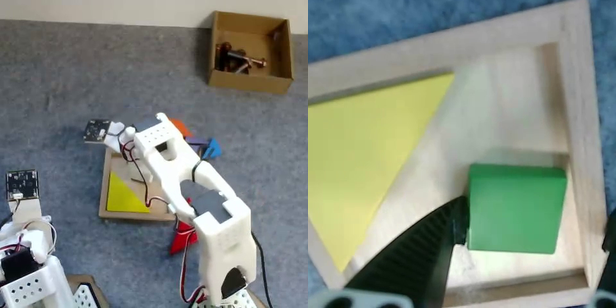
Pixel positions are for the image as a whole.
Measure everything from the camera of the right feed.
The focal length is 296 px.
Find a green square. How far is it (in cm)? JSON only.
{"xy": [514, 208], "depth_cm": 11.1}
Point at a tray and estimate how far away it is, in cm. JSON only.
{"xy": [576, 90], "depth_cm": 9.0}
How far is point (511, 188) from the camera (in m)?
0.108
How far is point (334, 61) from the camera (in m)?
0.090
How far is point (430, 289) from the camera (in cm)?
8.1
